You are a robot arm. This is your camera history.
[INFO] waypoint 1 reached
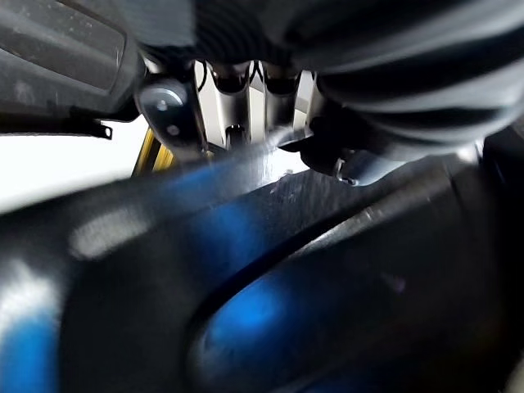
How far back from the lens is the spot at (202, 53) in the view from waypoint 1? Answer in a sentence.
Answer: In camera coordinates, the spot at (202, 53) in the view from waypoint 1 has a depth of 66 millimetres.
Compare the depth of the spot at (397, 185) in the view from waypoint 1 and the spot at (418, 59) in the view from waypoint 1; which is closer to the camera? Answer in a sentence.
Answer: Of the spot at (397, 185) in the view from waypoint 1 and the spot at (418, 59) in the view from waypoint 1, the one in front from the camera's view is the spot at (418, 59) in the view from waypoint 1.
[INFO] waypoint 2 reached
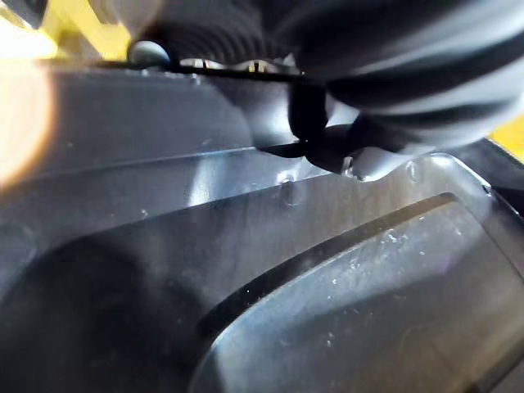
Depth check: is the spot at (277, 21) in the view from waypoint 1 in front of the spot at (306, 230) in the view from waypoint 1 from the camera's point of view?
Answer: Yes.
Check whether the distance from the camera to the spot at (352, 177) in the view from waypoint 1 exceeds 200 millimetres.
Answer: No.
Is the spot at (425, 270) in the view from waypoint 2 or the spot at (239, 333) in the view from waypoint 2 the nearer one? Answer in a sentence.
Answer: From the camera's viewpoint, the closer of the spot at (425, 270) in the view from waypoint 2 and the spot at (239, 333) in the view from waypoint 2 is the spot at (239, 333) in the view from waypoint 2.
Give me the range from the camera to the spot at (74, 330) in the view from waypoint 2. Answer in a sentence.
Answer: The image puts the spot at (74, 330) in the view from waypoint 2 at a depth of 84 millimetres.
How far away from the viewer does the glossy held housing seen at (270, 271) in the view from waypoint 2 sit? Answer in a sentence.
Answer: The image puts the glossy held housing seen at (270, 271) in the view from waypoint 2 at a depth of 109 millimetres.
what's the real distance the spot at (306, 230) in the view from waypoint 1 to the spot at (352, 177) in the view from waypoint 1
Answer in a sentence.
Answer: The spot at (306, 230) in the view from waypoint 1 and the spot at (352, 177) in the view from waypoint 1 are 58 millimetres apart.
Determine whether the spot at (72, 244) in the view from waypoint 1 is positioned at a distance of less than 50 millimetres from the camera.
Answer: No.
